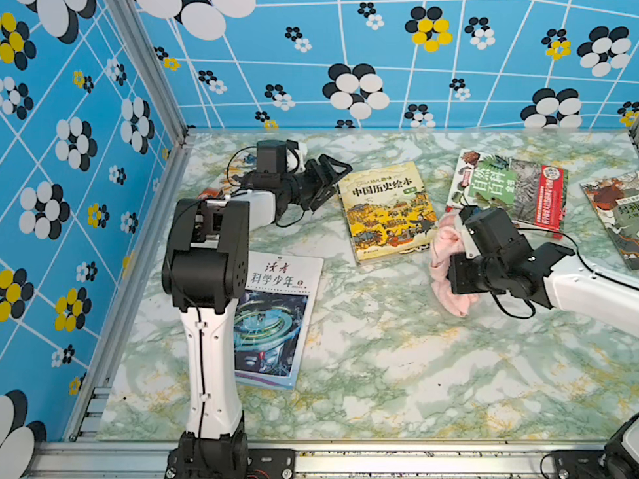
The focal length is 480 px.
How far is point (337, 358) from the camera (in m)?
0.872
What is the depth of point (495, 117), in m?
1.236
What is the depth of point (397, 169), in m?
1.149
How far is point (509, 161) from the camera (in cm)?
112.5
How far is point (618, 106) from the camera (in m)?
1.196
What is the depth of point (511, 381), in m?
0.842
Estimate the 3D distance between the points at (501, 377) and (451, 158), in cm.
51.2
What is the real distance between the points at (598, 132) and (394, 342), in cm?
75.5
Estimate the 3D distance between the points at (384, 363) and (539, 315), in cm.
31.0
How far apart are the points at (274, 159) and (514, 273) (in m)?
0.459
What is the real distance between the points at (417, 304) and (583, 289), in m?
0.413
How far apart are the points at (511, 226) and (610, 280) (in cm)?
16.9
